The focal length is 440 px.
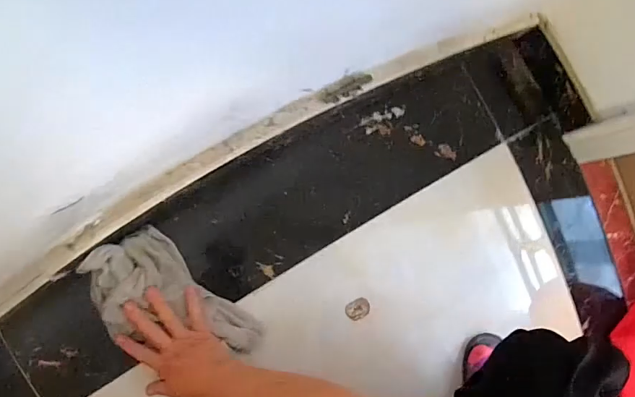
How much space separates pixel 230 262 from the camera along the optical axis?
565 millimetres

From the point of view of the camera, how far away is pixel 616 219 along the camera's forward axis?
74.5 centimetres

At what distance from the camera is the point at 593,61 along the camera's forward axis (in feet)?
1.991

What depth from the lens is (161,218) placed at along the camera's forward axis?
1.797 ft

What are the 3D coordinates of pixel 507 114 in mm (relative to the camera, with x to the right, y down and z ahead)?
(323, -157, 709)

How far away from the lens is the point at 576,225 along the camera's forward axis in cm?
94.3

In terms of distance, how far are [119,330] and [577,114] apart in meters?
0.793

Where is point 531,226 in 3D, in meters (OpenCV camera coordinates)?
(0.575, 0.053, 1.099)

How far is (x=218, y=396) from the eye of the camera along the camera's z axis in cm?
41.9

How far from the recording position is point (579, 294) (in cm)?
70.6

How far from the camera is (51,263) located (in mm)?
434

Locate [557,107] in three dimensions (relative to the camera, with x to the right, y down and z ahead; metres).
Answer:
(0.432, -0.186, 0.715)

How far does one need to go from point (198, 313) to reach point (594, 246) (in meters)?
0.914

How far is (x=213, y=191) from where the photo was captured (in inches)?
22.51

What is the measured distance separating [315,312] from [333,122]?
26.4 cm
